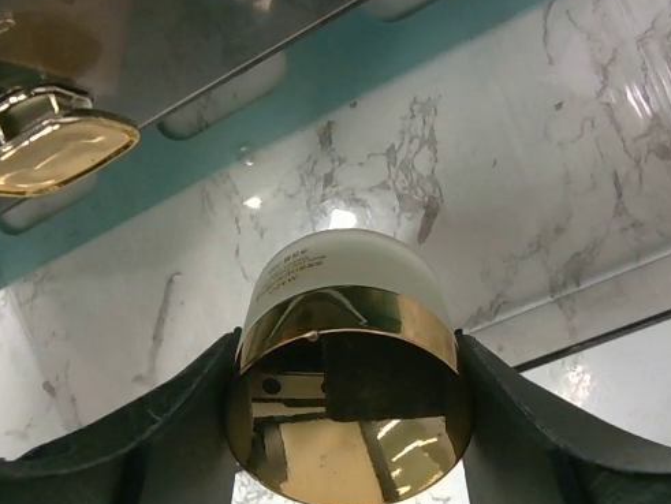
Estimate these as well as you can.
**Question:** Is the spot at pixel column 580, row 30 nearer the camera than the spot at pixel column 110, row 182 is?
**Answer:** Yes

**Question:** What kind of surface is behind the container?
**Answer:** It is a glossy white surface with grey, marble-like veins.

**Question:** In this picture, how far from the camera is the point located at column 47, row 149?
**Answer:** About 124 mm

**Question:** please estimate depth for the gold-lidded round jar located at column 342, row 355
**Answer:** About 109 mm

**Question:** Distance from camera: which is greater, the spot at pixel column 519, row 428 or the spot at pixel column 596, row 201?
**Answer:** The spot at pixel column 596, row 201

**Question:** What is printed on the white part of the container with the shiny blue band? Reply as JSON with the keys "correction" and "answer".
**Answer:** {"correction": "The shiny band on the container is gold, not blue.", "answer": "Several lines of small dark text"}

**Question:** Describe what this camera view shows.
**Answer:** A round container with a white body and a shiny, mirror-like gold part sits between dark gripper fingers at the bottom of the view. Behind it is a glossy white surface with marble-like veins and a teal strip running across it. At the upper left are a dark reflective panel and a shiny gold object.

